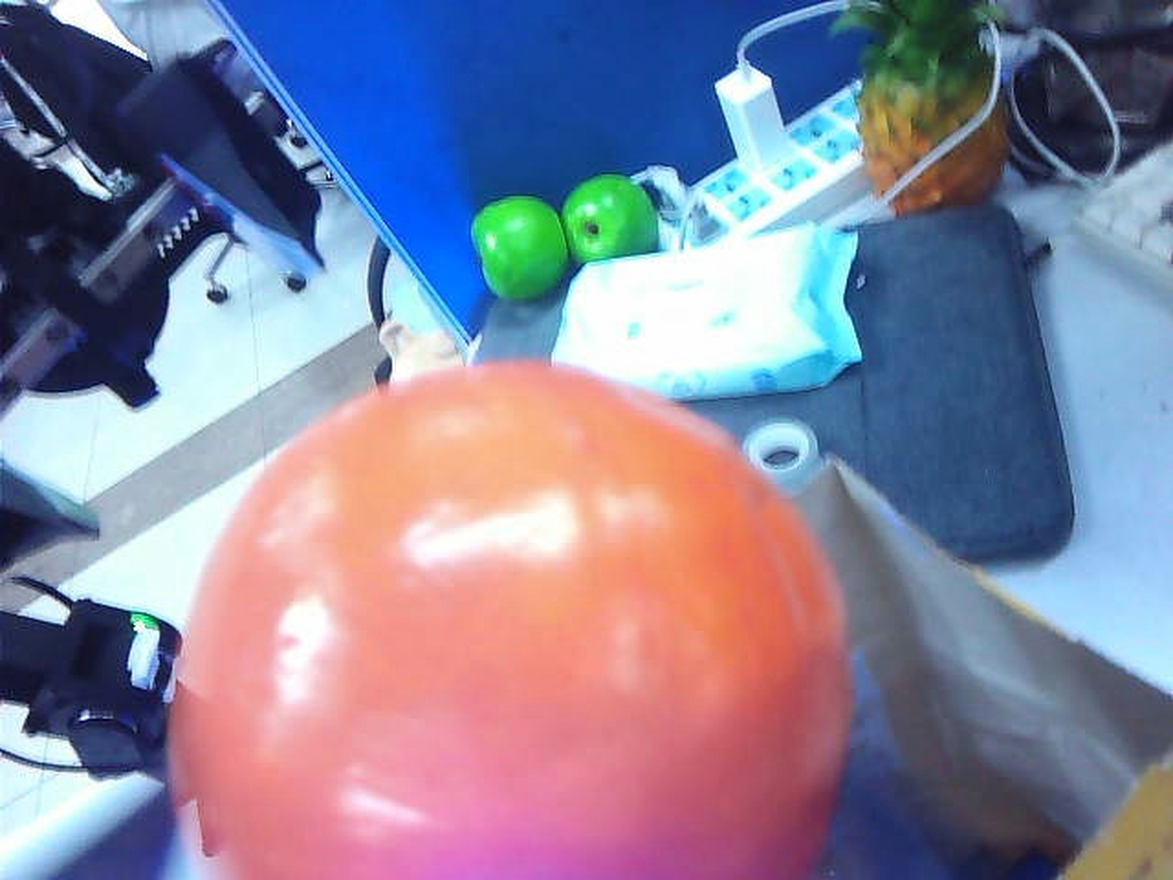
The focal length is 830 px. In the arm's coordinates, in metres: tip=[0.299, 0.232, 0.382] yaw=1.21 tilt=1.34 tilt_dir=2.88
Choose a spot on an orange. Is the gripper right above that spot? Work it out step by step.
Orange: pixel (515, 626)
Going straight down, the gripper lands at: (519, 761)
Error right in the image ≈ 0.016 m
Error up in the image ≈ -0.003 m
Image right, in the arm's axes = (cos(yaw), sin(yaw)) = (cos(1.21), sin(1.21)) = (0.353, 0.936)
Image up, in the arm's axes = (-sin(yaw), cos(yaw)) = (-0.936, 0.353)
Move = error right · image right + error up · image up = 0.016 · (0.353, 0.936) + (-0.003) · (-0.936, 0.353) = (0.008, 0.014) m
New position = tip + move = (0.299, 0.232) + (0.008, 0.014) = (0.307, 0.246) m
Length of the move = √(0.008² + 0.014²) = 0.016 m
Lined up (within 0.02 m)? 0.016 < 0.02, so yes
